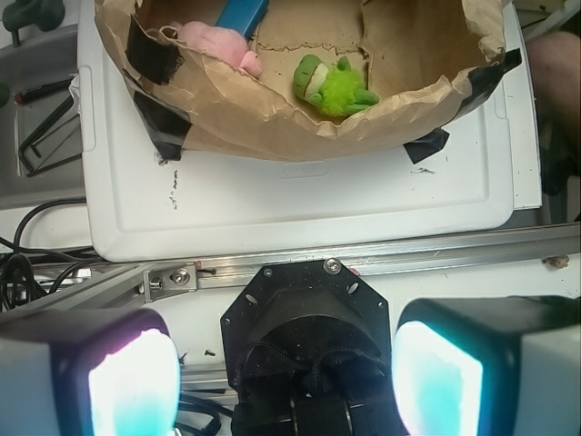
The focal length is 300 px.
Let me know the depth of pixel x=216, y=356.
27.7 cm
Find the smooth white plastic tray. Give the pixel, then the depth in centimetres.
x=291, y=205, 27.2 cm
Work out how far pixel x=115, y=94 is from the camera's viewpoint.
28.5 cm
